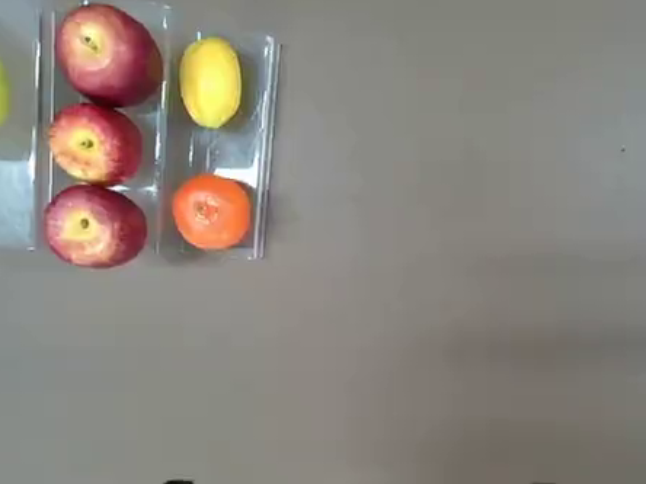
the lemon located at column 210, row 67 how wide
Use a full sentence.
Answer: The width across the lemon located at column 210, row 67 works out to 2.2 inches.
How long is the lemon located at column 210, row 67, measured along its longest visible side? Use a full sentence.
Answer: At full length, the lemon located at column 210, row 67 measures close to 3.1 inches.
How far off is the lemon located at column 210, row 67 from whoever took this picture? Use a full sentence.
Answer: The camera sees the lemon located at column 210, row 67 at a depth of 20.7 inches.
